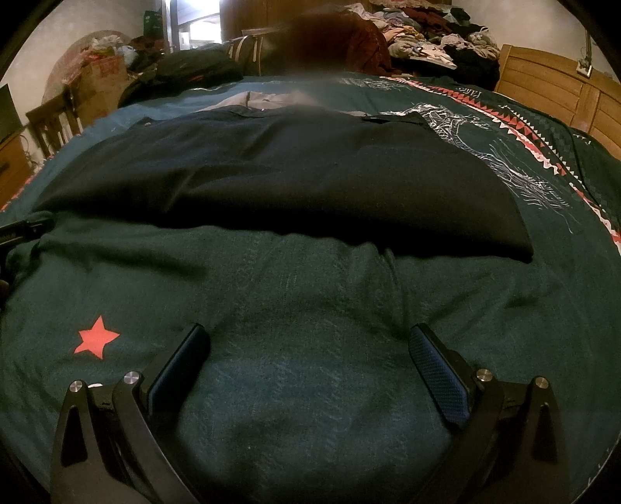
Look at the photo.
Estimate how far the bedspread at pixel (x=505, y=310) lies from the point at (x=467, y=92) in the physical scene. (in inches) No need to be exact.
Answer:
42 in.
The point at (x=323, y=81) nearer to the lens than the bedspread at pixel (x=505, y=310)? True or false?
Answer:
False.
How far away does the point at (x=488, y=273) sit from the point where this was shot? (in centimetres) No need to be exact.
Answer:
11 cm.
